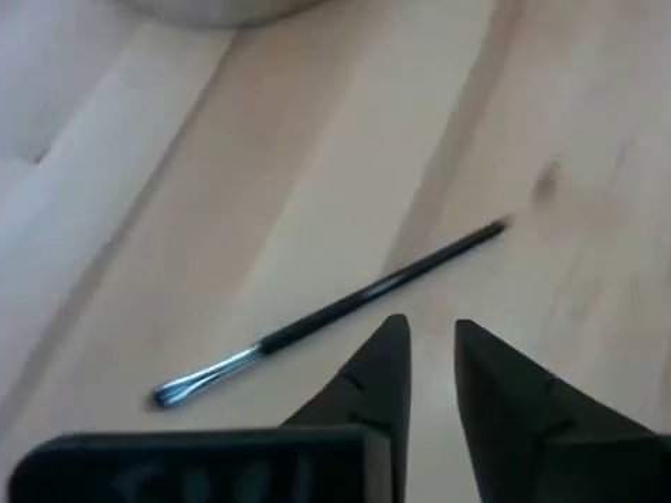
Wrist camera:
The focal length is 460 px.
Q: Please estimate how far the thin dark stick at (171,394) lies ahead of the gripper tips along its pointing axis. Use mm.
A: 21 millimetres
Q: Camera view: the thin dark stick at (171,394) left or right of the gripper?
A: left
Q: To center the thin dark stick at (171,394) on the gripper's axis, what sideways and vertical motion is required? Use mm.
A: 79 millimetres to the left and 32 millimetres down
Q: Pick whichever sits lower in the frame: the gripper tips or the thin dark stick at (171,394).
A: the thin dark stick at (171,394)
